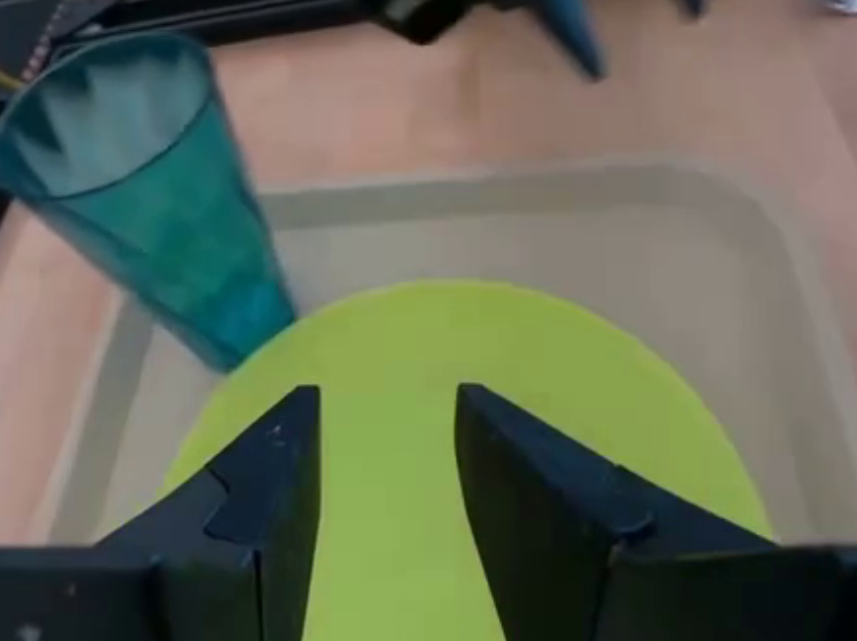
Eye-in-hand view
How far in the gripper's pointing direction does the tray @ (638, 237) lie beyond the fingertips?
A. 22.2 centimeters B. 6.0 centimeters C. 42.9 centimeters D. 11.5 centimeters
A
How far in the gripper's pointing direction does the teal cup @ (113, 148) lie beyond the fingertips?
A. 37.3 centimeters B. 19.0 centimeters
B
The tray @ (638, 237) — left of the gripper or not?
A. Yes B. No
B
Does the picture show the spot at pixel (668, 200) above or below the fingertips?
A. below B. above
B
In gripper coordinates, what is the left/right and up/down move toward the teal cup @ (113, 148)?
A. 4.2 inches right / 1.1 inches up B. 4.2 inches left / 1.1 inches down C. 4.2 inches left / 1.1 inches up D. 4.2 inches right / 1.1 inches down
C
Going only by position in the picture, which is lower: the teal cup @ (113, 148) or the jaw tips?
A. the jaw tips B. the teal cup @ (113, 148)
A
